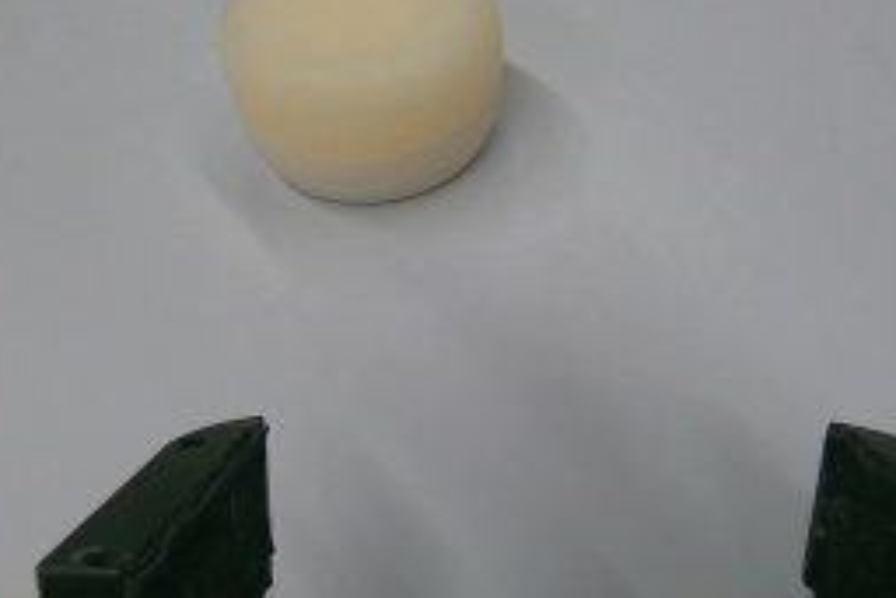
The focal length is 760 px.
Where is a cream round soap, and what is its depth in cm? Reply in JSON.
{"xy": [358, 64], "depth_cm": 15.9}
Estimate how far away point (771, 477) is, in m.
0.14
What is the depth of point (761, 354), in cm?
15.1
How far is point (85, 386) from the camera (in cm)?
16.1
